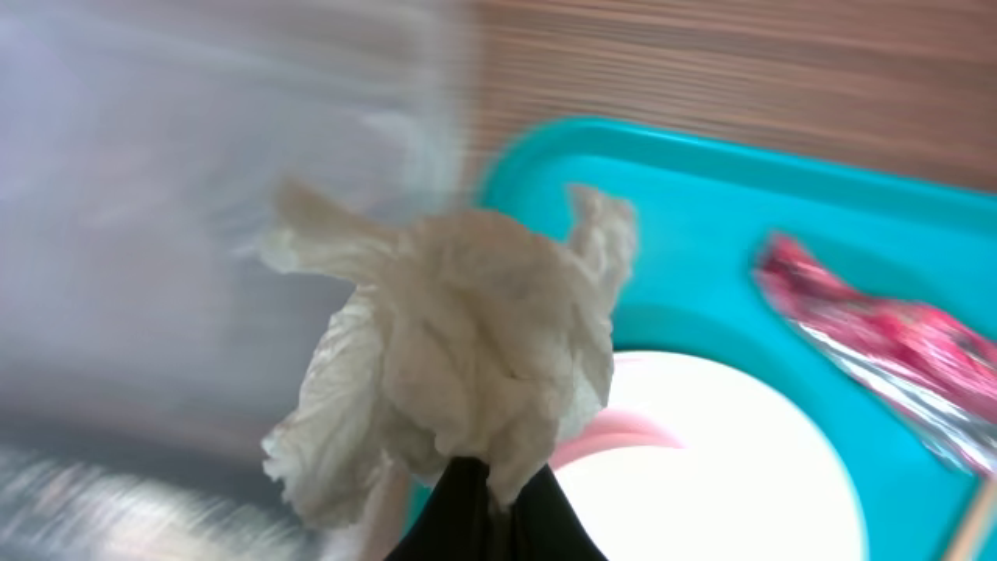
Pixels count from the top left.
[request] If the red wrapper and the white tissue were packed into a tray keeping their left-to-right order from the photo, which end would the red wrapper go in, left or right?
[reply] right
[request] Viewed in portrait after an anticlockwise quarter-turn, does the red wrapper lie toward the top or bottom?
[reply] top
[request] Which direction should the white tissue be pushed, toward the camera or away from the camera, so it ends up the same distance from the lens as the red wrapper?
[reply] away from the camera
